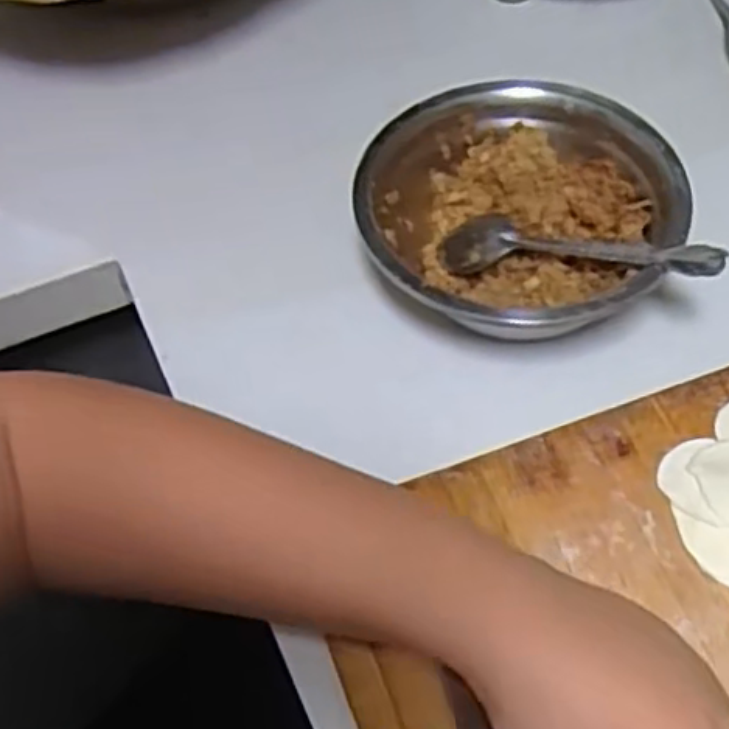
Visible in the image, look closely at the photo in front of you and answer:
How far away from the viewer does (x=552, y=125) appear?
54.3 cm

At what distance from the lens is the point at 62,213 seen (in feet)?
2.230

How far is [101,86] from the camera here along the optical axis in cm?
67.5

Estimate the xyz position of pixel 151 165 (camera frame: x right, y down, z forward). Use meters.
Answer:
(-0.138, -0.130, 0.660)

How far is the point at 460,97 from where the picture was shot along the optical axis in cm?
54.6

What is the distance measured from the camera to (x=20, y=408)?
354 millimetres

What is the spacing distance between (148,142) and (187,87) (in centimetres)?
4.5

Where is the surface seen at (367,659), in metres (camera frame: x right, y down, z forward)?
(0.002, 0.125, 0.386)

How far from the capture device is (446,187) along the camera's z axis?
0.549 m

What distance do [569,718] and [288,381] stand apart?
1.000 feet

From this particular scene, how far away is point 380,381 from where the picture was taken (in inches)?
20.86

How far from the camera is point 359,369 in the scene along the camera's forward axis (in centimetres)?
53.3

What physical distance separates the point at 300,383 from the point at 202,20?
0.317m

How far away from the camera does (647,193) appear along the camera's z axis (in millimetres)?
511

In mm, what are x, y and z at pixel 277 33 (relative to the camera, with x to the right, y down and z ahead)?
(-56, -229, 685)
